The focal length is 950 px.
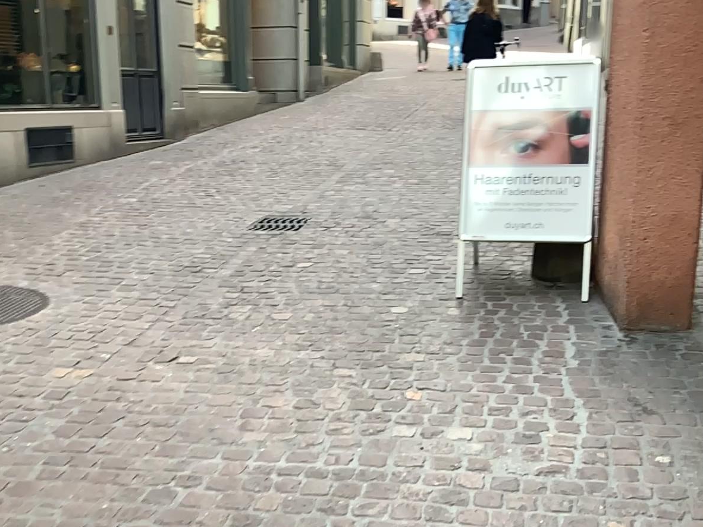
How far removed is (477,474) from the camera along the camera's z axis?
9.76 ft

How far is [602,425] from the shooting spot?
3.29 metres

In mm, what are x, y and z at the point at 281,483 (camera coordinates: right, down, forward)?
(-220, 698, 2967)

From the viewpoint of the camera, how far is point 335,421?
343 cm

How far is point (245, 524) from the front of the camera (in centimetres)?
272

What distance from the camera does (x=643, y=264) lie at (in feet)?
13.4

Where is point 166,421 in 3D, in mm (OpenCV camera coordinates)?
(-692, 588, 3489)

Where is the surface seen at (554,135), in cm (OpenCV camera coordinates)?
(97, -61, 468)

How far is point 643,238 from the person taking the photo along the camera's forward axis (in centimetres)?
407

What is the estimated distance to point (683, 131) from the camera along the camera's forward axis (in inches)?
157

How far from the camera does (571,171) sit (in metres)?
4.65

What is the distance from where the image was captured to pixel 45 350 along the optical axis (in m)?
4.29
